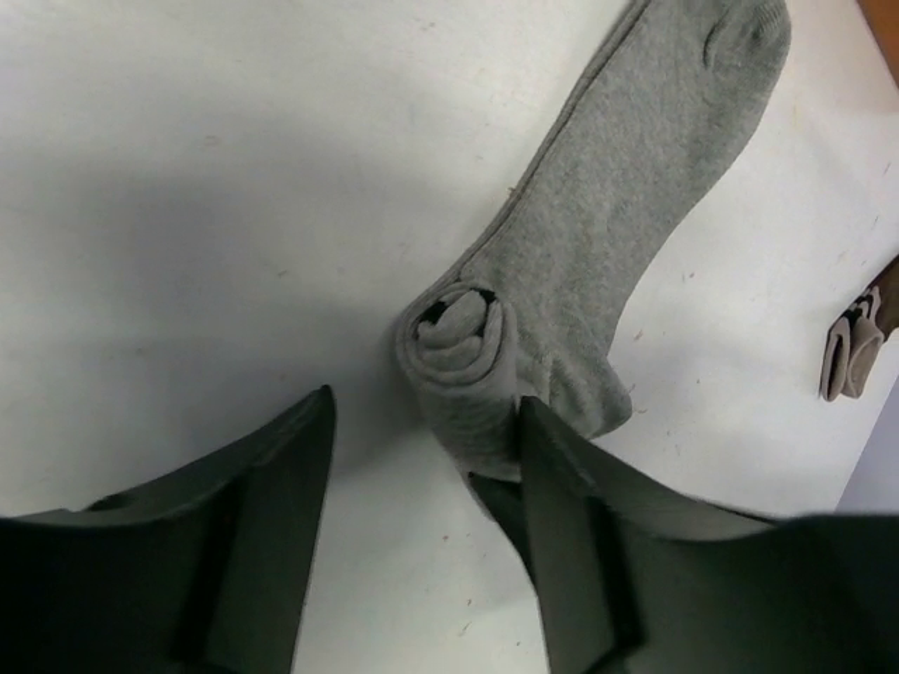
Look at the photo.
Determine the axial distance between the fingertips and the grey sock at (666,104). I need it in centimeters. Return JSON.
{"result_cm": 11.4}
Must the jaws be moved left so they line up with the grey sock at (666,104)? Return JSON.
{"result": false}
